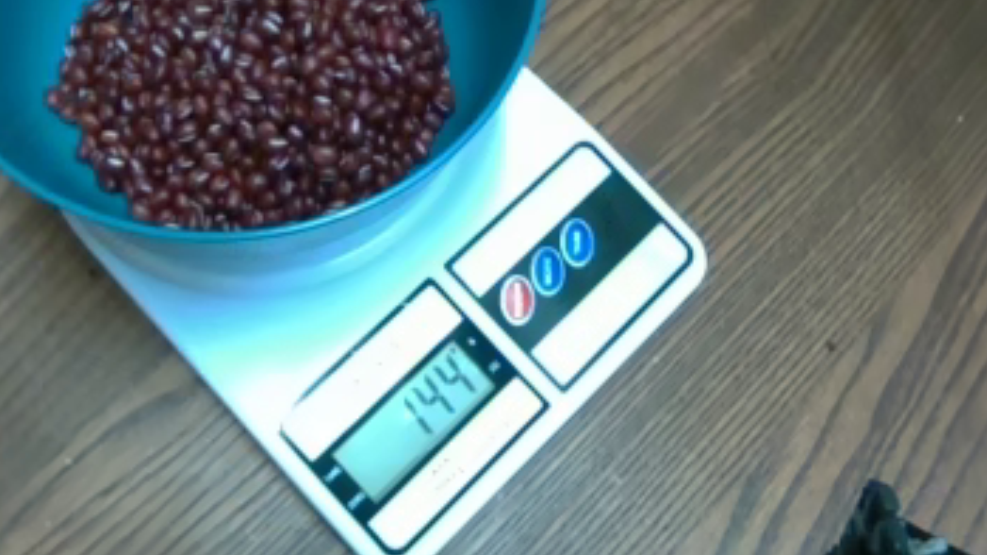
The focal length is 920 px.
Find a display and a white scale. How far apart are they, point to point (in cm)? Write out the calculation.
Display: at (434, 400), depth: about 29.0 cm
White scale: at (400, 352), depth: about 29.1 cm
Gap across the image: about 1.8 cm
Depth gap = 29.1 - 29.0 = 0.1 cm
Straight-line distance = sqrt(gap across the image^2 + depth gap^2) = sqrt(1.8^2 + 0.1^2) = 1.8 cm
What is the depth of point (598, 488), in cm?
29.8
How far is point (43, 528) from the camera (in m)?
0.287
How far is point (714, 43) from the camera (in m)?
0.357
